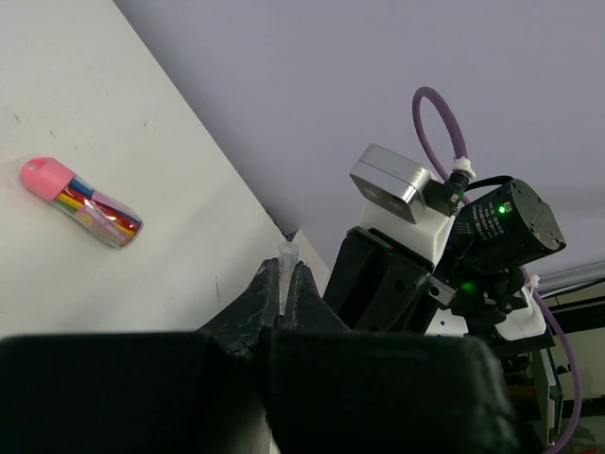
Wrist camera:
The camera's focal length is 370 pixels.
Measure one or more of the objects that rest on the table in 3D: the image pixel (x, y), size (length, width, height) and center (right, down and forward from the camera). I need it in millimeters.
1. pink capped marker bottle: [111, 221], [128, 35, 46], [-255, -23, 420] mm

